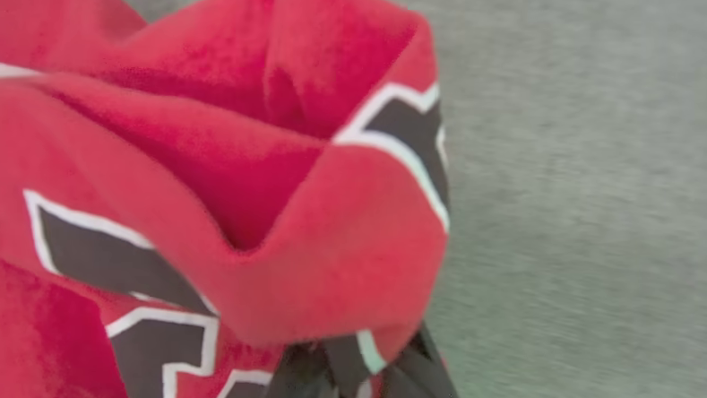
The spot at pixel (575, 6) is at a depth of 7 inches.
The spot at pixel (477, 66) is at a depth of 7 inches.
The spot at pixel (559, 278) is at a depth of 6 inches.
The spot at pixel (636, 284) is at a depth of 6 inches.
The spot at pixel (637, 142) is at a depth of 6 inches.
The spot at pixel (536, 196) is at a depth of 6 inches.
